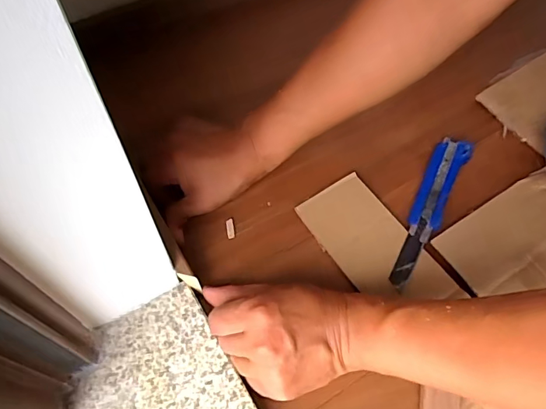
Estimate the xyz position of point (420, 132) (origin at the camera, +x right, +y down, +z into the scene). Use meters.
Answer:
(0.172, -0.084, 0.524)

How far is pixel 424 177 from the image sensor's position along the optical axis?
1.610 ft

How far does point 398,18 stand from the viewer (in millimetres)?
351

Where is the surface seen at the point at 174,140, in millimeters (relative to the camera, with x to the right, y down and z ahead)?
(-93, -60, 422)

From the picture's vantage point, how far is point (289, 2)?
615 millimetres

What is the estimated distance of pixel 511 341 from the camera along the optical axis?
0.265 m

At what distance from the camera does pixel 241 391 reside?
1.187 feet

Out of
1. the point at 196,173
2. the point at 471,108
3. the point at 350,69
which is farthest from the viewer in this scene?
the point at 471,108

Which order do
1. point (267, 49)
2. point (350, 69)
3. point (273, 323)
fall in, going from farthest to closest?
point (267, 49) > point (350, 69) > point (273, 323)

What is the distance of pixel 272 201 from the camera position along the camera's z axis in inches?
18.71

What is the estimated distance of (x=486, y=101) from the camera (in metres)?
0.542

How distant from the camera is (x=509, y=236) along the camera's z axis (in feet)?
1.470

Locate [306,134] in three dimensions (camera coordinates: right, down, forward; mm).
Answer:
(32, -67, 431)

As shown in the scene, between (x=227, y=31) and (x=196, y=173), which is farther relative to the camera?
(x=227, y=31)

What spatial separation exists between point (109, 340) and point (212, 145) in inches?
7.67

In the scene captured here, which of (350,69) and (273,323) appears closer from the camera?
(273,323)

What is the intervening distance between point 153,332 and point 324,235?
188mm

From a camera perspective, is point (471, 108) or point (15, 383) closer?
point (15, 383)

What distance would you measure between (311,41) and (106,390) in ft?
1.630

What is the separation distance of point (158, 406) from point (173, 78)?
1.260ft

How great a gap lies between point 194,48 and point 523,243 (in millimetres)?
440

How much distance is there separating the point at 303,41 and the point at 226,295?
1.287ft

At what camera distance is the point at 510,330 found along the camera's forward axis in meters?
0.267
